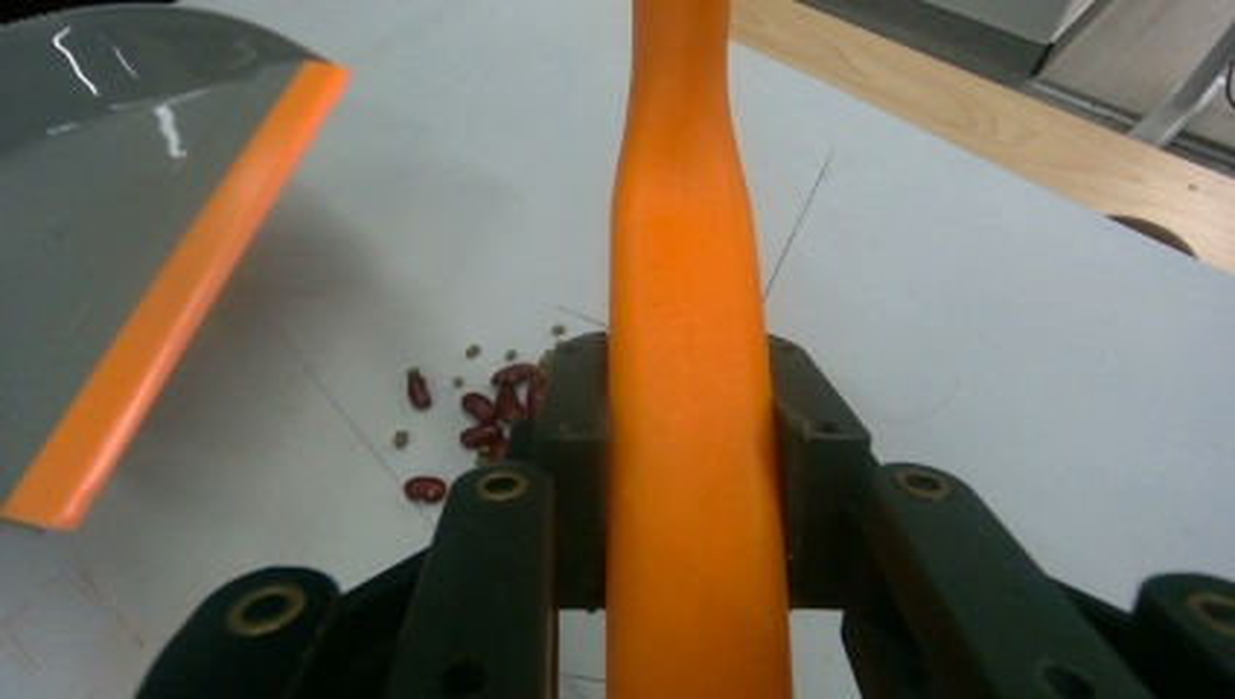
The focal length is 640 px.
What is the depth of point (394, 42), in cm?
38.5
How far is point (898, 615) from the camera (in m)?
0.065
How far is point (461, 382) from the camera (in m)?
0.242
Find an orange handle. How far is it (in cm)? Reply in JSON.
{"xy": [697, 604], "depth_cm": 7.3}
